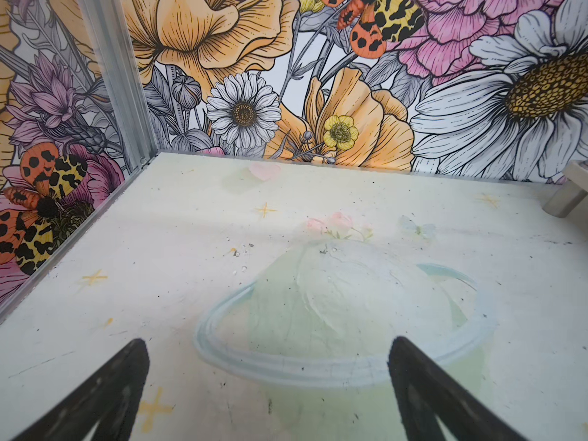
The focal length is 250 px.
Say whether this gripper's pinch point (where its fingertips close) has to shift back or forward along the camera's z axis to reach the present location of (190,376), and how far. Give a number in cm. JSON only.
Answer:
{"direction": "forward", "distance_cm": 7.8}

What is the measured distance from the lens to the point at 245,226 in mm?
292

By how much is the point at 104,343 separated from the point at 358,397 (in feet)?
0.633

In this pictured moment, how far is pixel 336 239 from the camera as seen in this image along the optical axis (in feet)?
0.963

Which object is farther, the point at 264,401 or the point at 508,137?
the point at 508,137

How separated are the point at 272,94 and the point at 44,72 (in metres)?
0.286

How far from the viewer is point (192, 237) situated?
0.888 feet

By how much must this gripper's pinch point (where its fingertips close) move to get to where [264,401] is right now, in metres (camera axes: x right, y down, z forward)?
(-0.012, 0.068, 0.074)

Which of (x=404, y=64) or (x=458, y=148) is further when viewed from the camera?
(x=458, y=148)

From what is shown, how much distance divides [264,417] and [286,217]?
193 mm

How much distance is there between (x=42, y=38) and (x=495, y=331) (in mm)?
534

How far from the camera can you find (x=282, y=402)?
0.562ft

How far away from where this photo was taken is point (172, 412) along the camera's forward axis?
158mm

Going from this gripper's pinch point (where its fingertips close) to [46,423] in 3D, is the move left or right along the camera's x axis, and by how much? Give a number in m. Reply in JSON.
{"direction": "left", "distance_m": 0.051}

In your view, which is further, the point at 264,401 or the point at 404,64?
the point at 404,64

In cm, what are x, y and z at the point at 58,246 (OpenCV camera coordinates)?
(-30.1, 3.1, 28.9)

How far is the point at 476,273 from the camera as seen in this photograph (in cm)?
27.9

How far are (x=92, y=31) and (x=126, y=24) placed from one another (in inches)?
1.90

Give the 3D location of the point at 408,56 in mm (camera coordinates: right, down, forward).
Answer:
(157, -214, 355)

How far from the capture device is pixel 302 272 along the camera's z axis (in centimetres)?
25.3

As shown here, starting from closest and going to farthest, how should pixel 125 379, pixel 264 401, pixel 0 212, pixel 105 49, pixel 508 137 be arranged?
pixel 125 379 < pixel 264 401 < pixel 0 212 < pixel 105 49 < pixel 508 137

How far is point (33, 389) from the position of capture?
15.5 centimetres

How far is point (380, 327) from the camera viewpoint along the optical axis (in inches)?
8.70

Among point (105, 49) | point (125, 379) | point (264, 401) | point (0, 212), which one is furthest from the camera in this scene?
point (105, 49)

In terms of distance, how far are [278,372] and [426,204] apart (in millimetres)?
292

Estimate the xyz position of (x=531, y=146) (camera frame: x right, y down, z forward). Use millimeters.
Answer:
(376, -112, 430)

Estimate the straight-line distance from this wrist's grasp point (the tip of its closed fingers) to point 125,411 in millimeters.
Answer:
52
